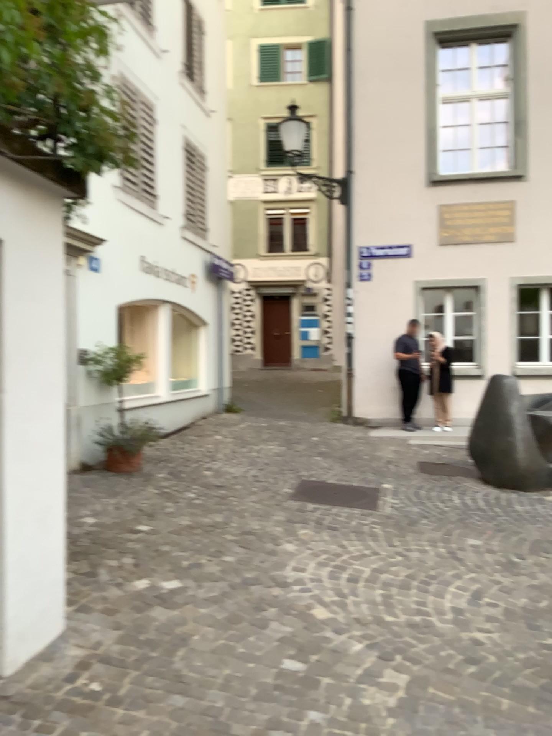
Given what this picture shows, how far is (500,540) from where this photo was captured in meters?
4.86

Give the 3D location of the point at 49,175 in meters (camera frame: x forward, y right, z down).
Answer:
(2.72, -1.02, -0.85)

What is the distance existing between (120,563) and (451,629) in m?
1.98

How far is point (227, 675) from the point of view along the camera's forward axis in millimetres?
2654

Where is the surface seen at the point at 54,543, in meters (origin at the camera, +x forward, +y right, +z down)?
(2.83, -1.03, 0.82)

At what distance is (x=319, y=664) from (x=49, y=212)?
7.91 ft

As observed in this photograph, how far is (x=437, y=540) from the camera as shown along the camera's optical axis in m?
4.75

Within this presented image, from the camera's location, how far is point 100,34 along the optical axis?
2.67 meters

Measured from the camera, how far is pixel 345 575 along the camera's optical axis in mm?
3914

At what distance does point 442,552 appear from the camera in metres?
4.50

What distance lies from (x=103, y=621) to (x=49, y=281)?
5.53 feet

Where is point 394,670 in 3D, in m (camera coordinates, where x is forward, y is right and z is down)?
(2.83, 0.54, 1.41)

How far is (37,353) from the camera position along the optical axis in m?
2.70

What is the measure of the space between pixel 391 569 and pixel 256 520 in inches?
47.5

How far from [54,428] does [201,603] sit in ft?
4.20

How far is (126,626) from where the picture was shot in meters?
3.00

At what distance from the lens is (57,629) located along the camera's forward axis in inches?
112
